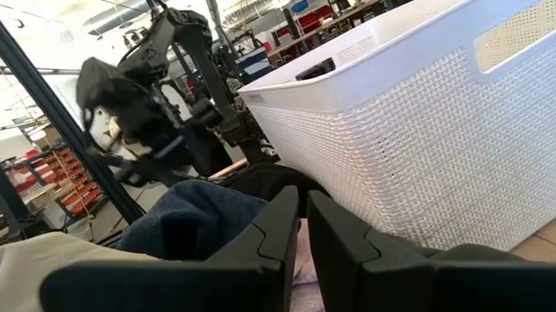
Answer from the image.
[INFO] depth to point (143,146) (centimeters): 42.3
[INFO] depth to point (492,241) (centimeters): 25.1
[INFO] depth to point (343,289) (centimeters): 7.3
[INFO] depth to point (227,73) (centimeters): 71.3
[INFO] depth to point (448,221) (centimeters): 23.3
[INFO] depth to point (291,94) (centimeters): 24.6
